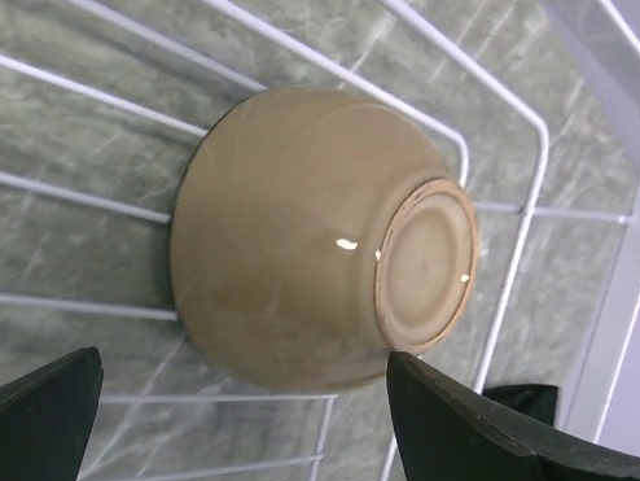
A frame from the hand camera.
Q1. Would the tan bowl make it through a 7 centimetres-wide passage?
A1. No.

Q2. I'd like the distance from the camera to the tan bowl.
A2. 13.9 centimetres.

